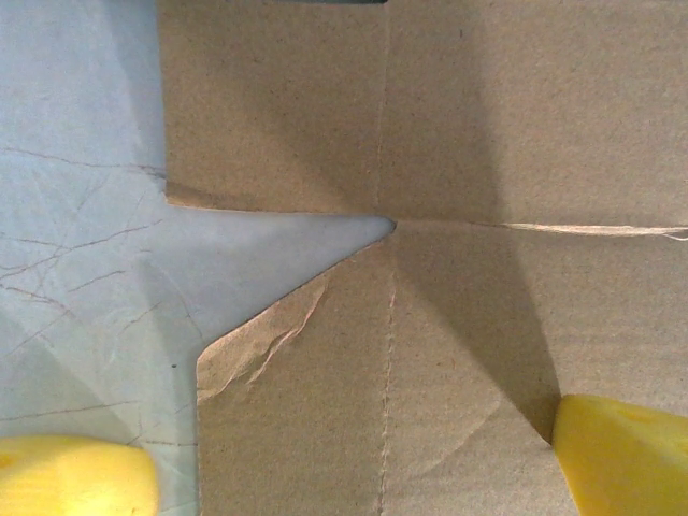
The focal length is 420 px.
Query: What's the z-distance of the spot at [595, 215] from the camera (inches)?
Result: It's 3.2 inches away.
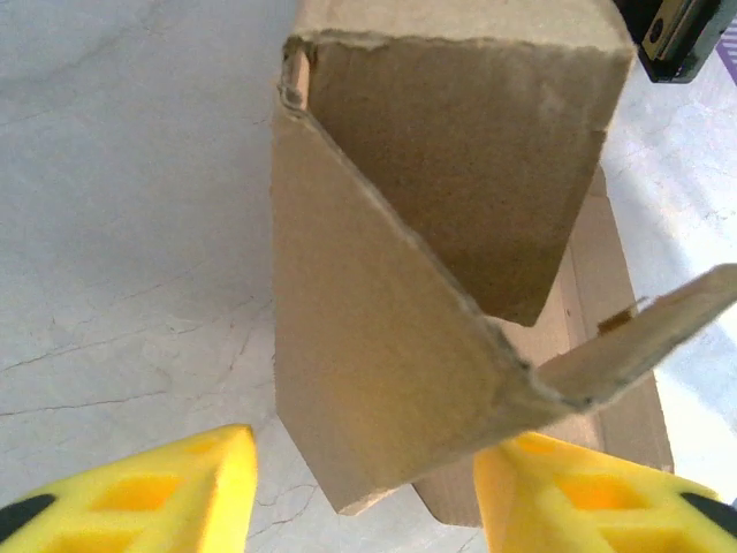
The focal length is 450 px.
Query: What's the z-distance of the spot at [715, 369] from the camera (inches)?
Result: It's 13.6 inches away.
